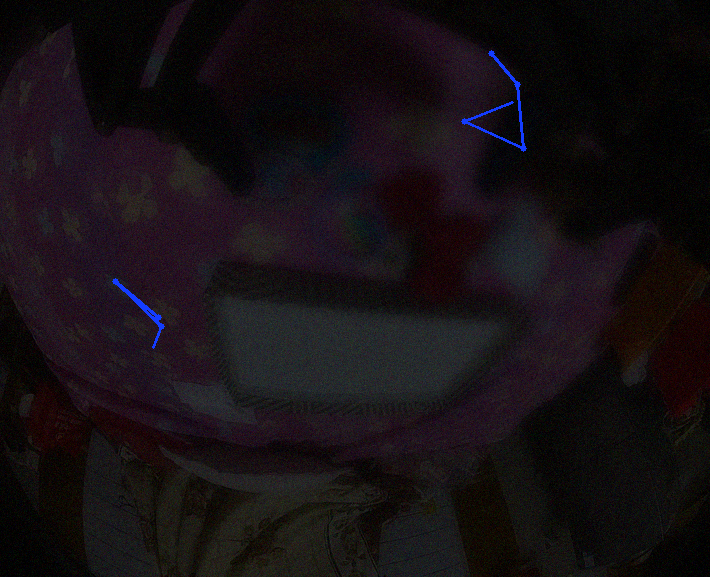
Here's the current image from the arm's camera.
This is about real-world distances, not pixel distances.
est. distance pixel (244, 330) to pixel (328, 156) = 0.203m.
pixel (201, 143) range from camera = 0.068m.
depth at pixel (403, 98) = 0.156m.
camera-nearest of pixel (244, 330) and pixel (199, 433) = Pixel (244, 330).
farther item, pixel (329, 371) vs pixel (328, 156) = Pixel (329, 371).
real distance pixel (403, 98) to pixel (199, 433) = 0.649m.
